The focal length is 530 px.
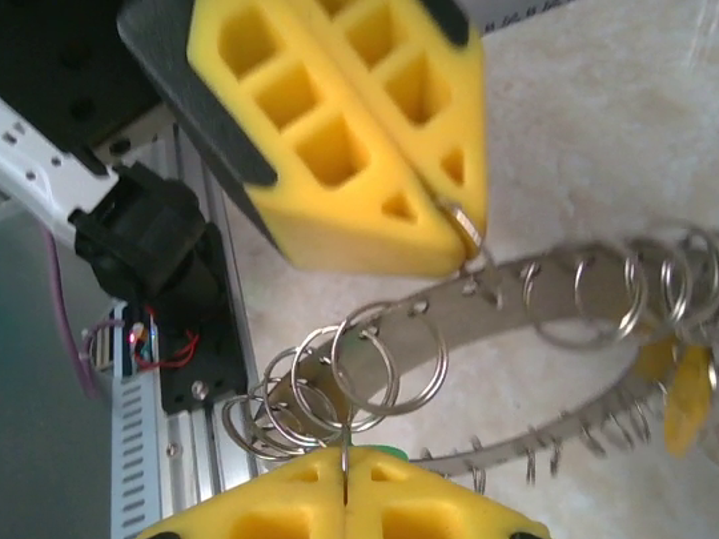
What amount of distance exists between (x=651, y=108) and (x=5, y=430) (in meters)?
0.660

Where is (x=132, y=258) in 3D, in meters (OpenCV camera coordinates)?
(-0.155, -0.007, 0.353)

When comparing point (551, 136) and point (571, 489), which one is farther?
point (551, 136)

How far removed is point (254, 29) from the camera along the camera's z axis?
90mm

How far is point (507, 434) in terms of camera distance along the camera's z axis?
35.4cm

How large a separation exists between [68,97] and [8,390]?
1.538 feet

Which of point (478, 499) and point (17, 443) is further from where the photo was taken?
point (17, 443)

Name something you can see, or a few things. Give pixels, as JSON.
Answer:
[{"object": "big keyring", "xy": [518, 282]}, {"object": "blurred yellow-tagged key", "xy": [687, 405]}]

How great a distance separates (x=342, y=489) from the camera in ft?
0.243

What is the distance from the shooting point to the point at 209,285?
0.434m

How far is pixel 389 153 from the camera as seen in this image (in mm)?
90

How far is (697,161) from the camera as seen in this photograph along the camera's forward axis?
456 millimetres

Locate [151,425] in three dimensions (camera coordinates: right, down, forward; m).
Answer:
(-0.169, 0.126, 0.415)

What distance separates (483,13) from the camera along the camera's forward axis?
0.699 m

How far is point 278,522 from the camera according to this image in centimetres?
7.0

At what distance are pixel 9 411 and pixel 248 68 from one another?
491 millimetres

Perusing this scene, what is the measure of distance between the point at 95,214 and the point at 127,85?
0.870ft

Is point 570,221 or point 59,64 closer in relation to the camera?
point 59,64
